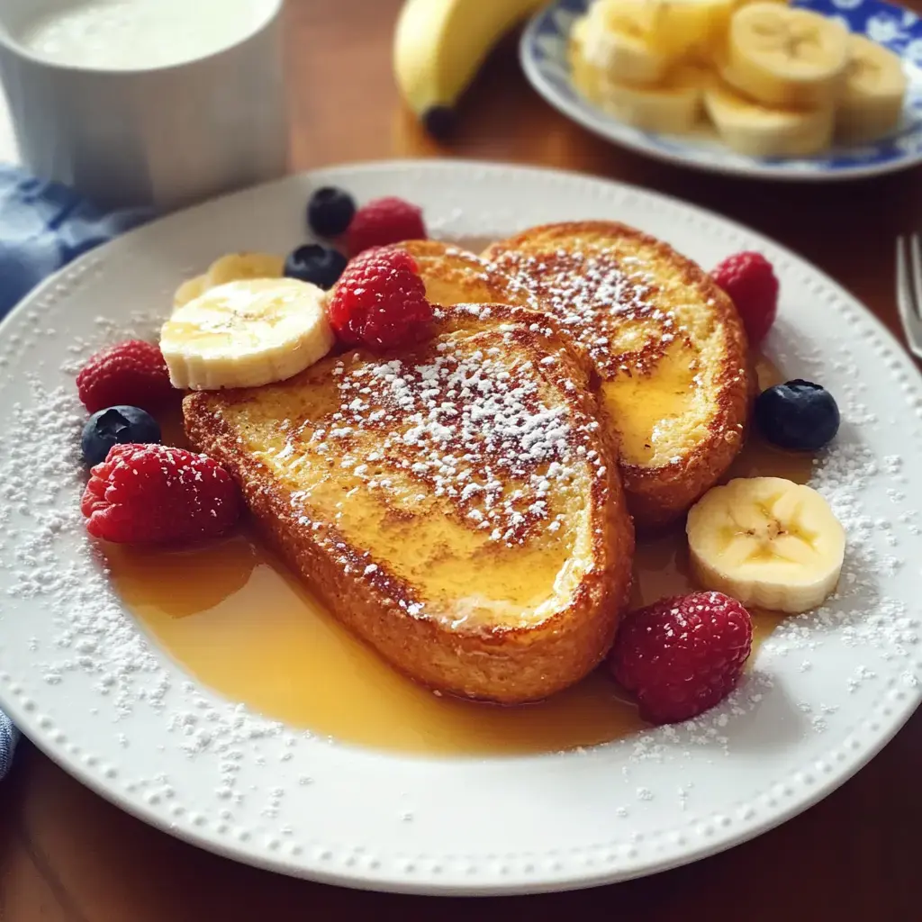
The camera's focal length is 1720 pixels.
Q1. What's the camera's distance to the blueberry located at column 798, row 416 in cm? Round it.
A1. 33 cm

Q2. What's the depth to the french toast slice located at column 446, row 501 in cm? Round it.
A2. 31 cm

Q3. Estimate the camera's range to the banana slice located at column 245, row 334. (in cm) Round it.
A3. 33 cm

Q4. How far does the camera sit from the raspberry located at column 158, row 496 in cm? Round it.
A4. 30 cm

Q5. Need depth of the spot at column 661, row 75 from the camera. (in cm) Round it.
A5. 43 cm

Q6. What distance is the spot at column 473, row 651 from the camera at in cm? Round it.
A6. 28 cm

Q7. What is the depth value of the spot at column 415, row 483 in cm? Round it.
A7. 31 cm

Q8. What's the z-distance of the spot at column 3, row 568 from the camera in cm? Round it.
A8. 30 cm

